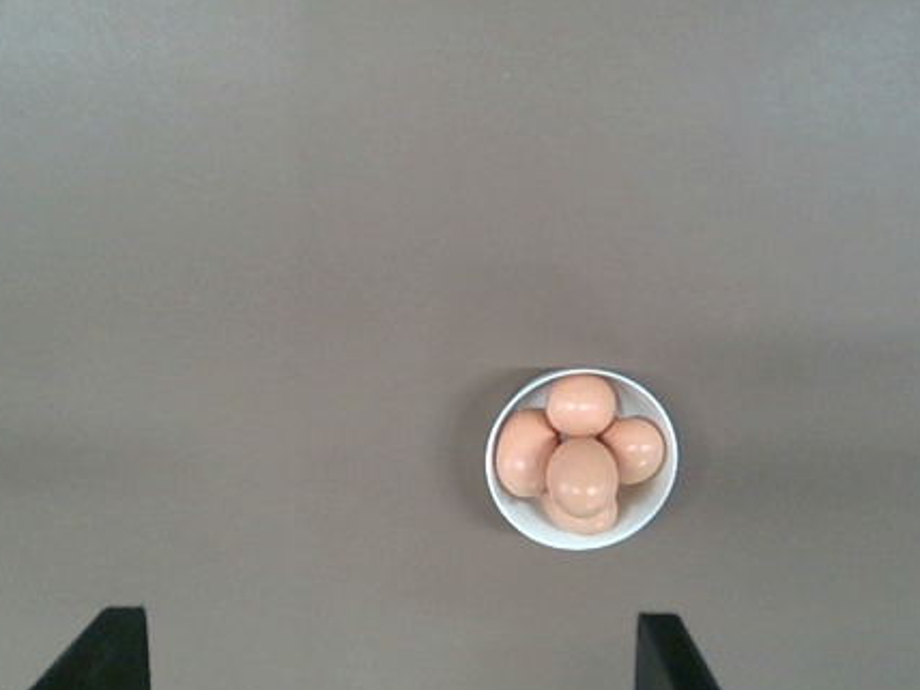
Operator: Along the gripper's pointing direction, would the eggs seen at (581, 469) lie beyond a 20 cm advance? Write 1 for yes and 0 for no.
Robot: 1
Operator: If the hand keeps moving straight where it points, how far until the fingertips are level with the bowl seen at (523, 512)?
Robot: Roughly 35.5 cm.
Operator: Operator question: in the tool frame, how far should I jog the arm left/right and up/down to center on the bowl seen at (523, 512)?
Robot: 5.8 cm to the right, 9.9 cm down.
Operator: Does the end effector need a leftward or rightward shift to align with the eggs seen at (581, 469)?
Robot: Right.
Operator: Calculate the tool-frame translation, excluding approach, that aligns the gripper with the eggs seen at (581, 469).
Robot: 8.8 cm to the right, 6.0 cm down.
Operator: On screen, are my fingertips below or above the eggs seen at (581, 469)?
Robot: Below.
